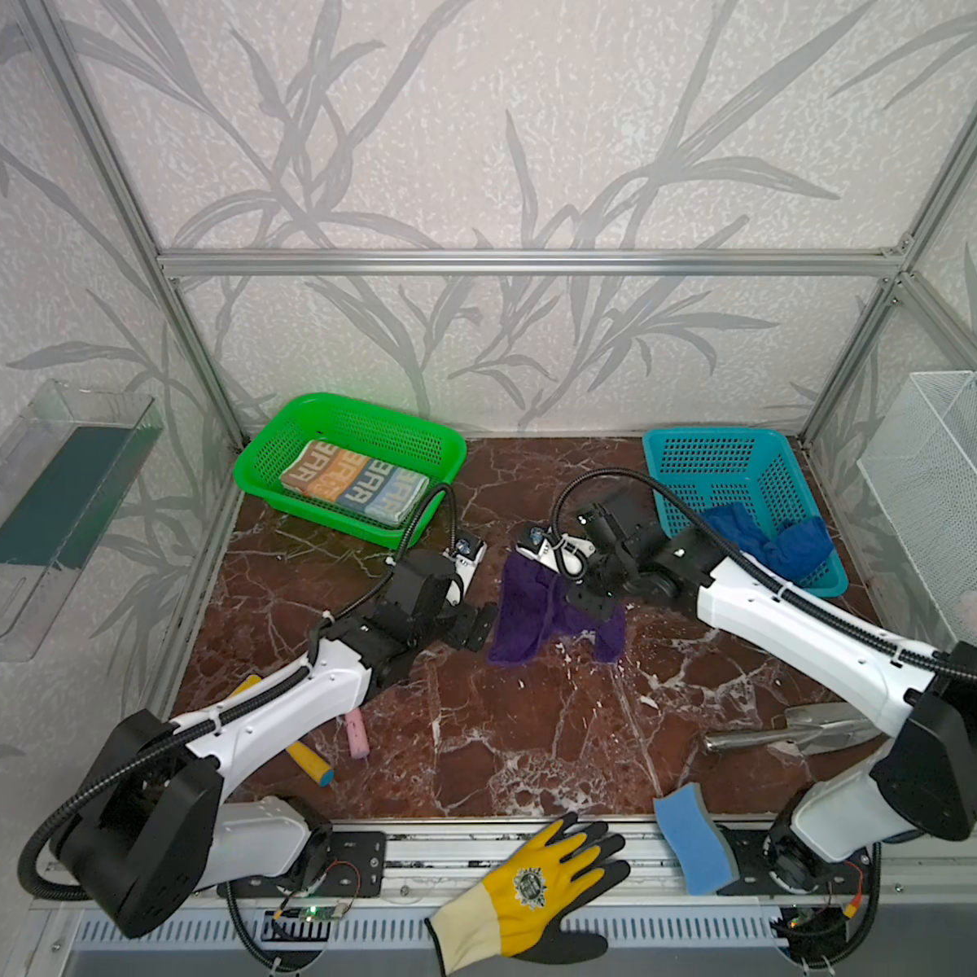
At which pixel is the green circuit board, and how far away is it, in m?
(285, 925), 0.737 m
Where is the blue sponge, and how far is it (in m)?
(702, 849), 0.731 m
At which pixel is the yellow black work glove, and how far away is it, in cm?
(522, 911), 70.4 cm
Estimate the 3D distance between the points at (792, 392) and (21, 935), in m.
1.460
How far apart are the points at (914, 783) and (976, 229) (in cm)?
80.8
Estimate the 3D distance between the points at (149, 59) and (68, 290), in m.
0.313
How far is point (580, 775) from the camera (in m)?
0.826
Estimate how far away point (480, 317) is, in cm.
107.6
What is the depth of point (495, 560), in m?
1.050
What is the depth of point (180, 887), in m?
0.437
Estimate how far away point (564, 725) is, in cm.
86.9
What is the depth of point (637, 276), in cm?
101.7
